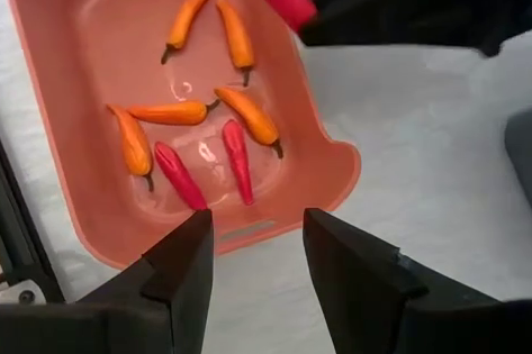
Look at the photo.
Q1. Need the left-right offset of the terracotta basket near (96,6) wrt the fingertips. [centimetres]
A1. left by 10.0

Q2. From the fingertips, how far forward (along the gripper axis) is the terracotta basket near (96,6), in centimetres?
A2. 18.1

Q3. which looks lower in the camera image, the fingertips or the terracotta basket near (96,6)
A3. the fingertips

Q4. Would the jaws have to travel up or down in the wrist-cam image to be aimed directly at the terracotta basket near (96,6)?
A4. up

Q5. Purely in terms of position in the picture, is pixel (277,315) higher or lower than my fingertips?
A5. lower

